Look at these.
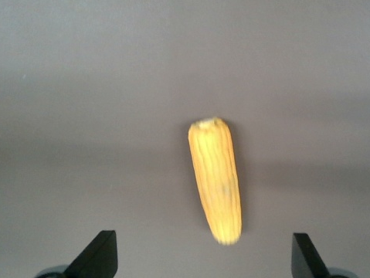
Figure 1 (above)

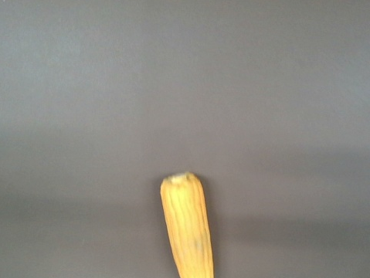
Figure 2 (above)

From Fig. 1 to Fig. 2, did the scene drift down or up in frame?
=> down
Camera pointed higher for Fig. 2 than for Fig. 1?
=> yes
